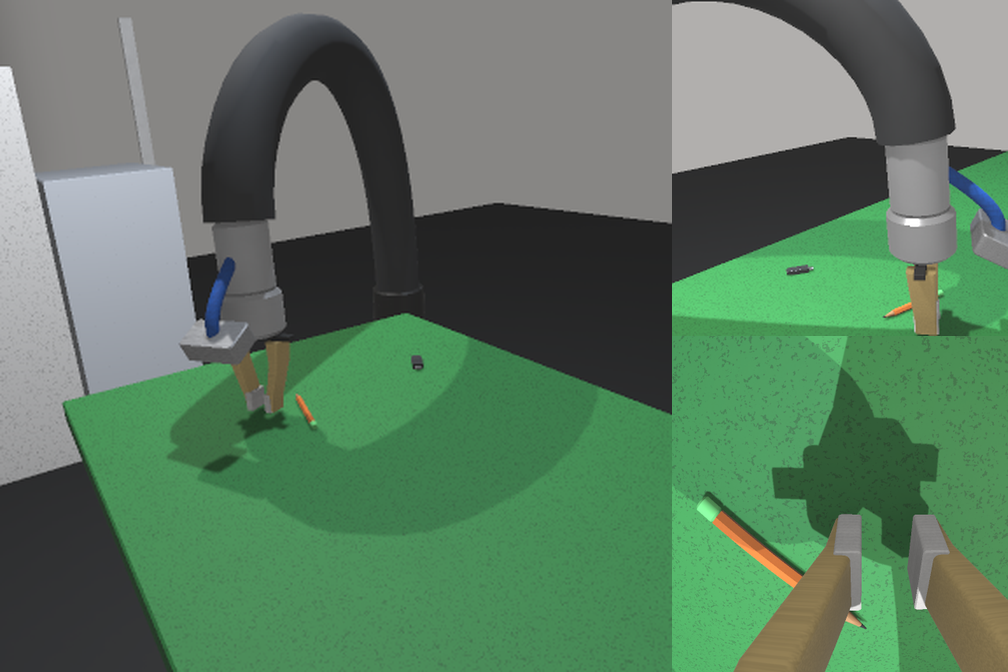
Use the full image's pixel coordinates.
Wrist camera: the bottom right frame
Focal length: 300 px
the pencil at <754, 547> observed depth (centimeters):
11.7
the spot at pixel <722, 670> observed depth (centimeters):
18.0
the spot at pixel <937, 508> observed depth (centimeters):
10.6
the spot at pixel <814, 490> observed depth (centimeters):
10.9
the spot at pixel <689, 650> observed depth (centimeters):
17.6
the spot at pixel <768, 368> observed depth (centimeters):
9.1
